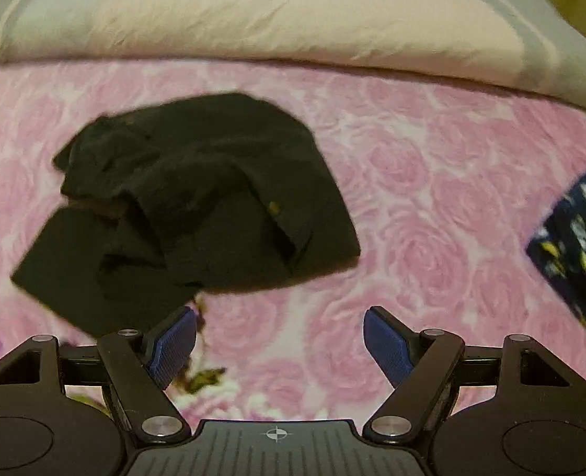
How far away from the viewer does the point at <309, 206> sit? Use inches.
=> The point at <309, 206> sits about 17.5 inches away.
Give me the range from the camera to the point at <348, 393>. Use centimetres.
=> Looks like 39.4 centimetres.
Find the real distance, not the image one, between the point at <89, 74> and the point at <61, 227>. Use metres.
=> Approximately 0.371 metres.
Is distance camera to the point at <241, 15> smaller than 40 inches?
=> Yes
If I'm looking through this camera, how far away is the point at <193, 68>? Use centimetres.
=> I'd estimate 66.1 centimetres.
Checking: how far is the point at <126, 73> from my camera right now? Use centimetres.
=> It's about 65.1 centimetres away.
